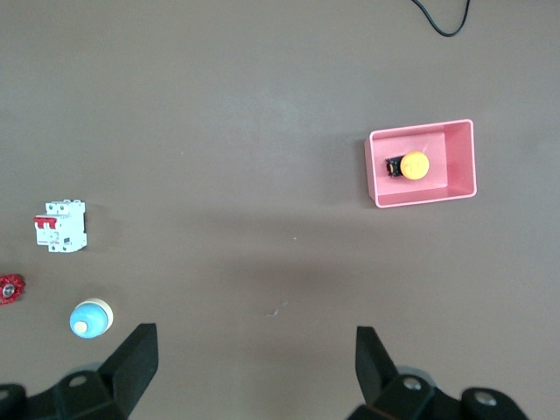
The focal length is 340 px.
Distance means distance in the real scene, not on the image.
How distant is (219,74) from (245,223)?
0.240 meters

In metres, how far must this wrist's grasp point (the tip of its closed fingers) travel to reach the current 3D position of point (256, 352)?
0.472

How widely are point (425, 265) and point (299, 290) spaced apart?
217mm

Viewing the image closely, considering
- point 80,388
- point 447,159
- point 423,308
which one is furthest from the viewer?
point 423,308

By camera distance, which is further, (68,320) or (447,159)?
(68,320)

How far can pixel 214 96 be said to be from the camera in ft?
1.751

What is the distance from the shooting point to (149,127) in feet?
1.776

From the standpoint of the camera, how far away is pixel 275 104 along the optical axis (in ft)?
1.754

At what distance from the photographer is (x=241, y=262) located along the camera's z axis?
57.2 cm

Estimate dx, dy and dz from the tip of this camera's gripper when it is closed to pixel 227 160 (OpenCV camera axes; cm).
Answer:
(-7.7, -14.2, 38.4)

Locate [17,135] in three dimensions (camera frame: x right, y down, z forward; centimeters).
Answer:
(-43.2, -12.4, 54.6)

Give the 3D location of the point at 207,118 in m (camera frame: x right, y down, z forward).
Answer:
(-0.119, -0.148, 0.539)

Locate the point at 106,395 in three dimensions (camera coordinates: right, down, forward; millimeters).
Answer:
(-49, 51, 93)

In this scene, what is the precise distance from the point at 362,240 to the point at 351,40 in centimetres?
31.6

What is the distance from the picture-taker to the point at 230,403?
0.610m

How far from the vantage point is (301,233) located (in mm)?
564

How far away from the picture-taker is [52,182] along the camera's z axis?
0.556 meters

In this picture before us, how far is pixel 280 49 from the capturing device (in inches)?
20.57

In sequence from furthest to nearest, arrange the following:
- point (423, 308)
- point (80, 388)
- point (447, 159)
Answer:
point (423, 308)
point (447, 159)
point (80, 388)

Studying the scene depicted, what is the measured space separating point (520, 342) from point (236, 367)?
0.499 metres

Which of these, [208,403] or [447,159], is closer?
[447,159]

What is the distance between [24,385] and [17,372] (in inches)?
1.09

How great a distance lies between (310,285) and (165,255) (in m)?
0.250

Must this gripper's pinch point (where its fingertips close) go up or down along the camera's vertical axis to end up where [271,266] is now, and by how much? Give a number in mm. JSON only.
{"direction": "down", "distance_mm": 33}

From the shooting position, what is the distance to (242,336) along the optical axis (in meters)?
0.592

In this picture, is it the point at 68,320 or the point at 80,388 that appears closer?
the point at 80,388

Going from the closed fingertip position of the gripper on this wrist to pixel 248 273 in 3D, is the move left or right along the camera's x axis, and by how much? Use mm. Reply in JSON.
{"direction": "left", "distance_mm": 46}
